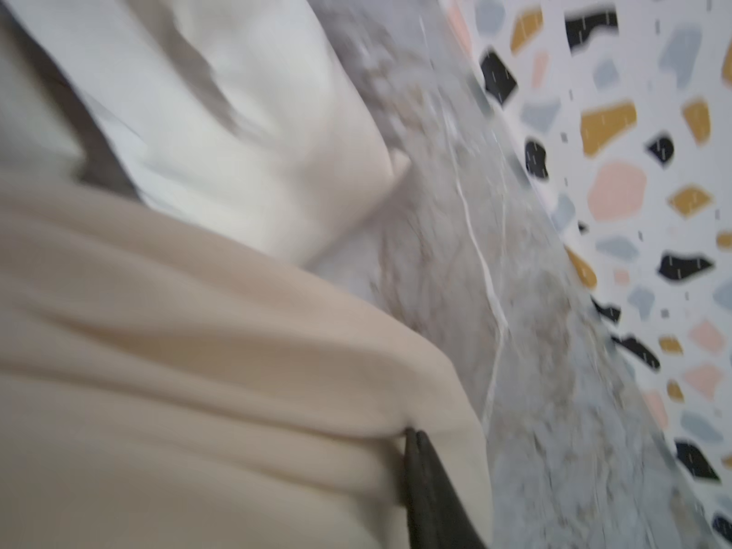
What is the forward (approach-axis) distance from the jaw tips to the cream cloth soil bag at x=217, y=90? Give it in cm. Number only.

10.7

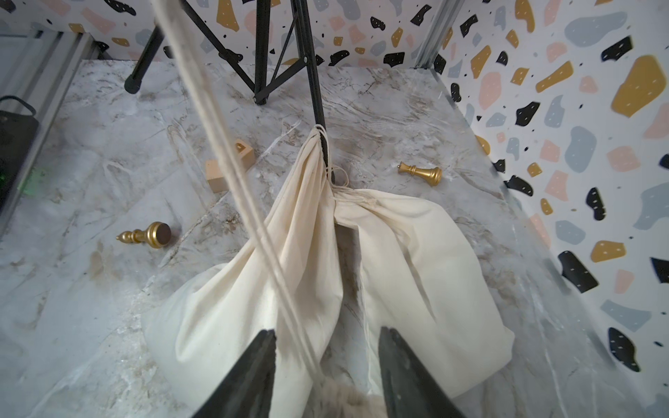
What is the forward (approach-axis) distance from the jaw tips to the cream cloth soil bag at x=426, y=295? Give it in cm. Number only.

10.4

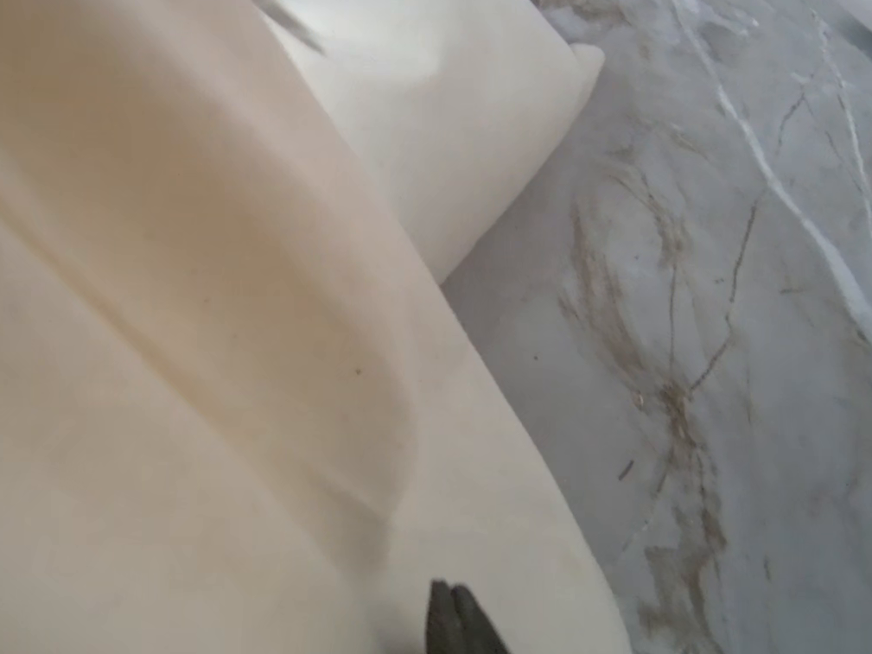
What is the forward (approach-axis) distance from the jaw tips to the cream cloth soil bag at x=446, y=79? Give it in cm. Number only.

12.7

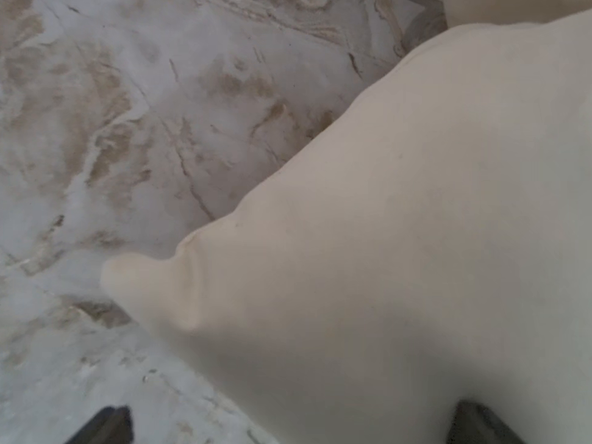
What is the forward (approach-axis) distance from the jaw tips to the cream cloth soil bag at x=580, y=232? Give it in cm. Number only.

1.7

